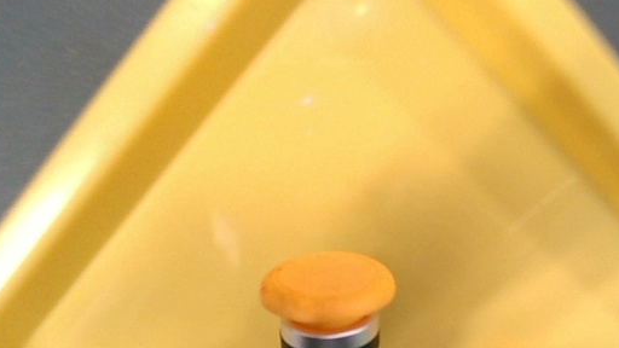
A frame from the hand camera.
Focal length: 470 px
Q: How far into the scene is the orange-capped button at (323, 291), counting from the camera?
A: 5.1 in
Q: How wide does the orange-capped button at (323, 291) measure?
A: 1.5 in
